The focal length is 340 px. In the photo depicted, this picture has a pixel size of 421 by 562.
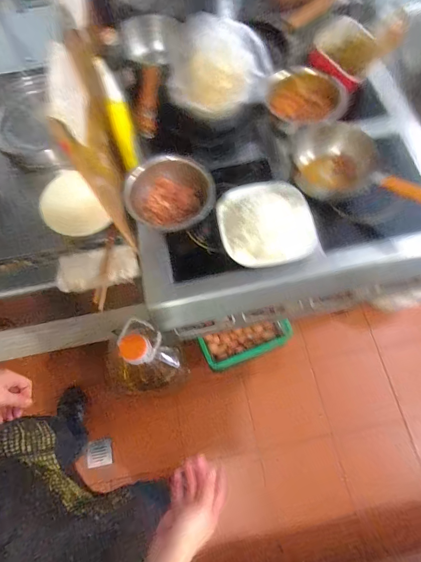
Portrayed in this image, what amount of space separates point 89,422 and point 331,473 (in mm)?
1059

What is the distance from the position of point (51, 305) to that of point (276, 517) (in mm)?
1151

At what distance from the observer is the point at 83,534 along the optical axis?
0.498m

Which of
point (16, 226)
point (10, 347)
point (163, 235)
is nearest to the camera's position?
point (163, 235)

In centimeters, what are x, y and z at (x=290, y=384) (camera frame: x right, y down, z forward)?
(36.2, 46.9, 152.5)

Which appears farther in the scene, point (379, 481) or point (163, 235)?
point (379, 481)

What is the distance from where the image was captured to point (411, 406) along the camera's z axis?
4.712 feet

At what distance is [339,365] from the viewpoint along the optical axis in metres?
1.559

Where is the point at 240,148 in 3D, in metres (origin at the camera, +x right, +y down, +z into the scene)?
(0.079, -0.355, 0.902)

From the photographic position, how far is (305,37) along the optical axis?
3.345 feet

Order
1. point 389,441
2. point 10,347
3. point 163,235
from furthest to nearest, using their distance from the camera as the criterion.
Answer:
point 389,441, point 10,347, point 163,235

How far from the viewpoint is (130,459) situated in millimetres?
1505

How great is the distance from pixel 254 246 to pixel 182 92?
384mm

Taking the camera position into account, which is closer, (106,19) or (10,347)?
(106,19)

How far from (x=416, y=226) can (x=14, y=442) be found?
100.5 cm

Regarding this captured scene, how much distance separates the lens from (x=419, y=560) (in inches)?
43.71

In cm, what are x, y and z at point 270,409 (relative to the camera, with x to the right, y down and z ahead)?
(26.6, 57.1, 149.5)

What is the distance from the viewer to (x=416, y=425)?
1.417 meters

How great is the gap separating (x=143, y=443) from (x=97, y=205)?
111.6 centimetres

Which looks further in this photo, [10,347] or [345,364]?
[345,364]

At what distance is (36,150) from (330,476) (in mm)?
1562

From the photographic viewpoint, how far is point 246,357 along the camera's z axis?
4.200 ft

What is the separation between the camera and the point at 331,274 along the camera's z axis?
807mm
